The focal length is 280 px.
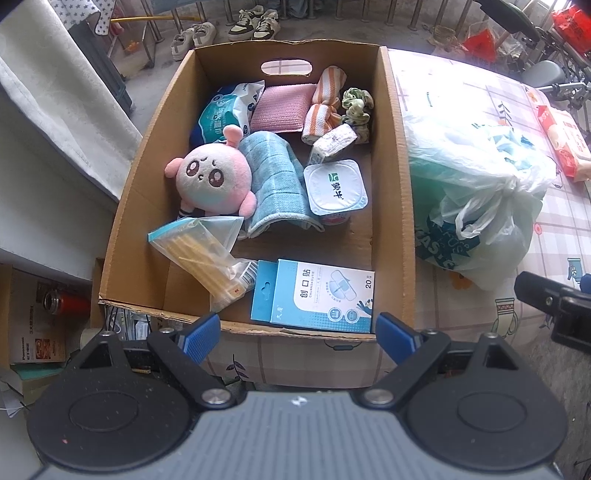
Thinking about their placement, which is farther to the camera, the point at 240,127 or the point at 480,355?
the point at 240,127

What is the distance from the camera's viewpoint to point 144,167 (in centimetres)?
26.4

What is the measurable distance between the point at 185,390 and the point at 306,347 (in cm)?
26.0

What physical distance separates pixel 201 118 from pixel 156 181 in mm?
129

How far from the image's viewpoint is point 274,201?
288 millimetres

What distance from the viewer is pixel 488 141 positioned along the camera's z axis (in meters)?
0.22

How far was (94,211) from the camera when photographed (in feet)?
2.13

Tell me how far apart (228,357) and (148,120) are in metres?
1.03

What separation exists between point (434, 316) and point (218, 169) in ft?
1.00

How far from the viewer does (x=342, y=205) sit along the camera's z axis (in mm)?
281

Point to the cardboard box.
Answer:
[395, 177]

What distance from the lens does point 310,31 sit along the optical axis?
1.04 m

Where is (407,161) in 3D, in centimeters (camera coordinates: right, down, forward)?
(10.0, -8.3, 23.1)

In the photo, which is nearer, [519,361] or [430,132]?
[519,361]

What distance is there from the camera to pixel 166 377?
0.07m

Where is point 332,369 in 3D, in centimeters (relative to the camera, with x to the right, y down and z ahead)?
(4.0, 13.9, 30.3)

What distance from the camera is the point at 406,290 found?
0.20m

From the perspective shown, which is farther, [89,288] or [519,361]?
[89,288]
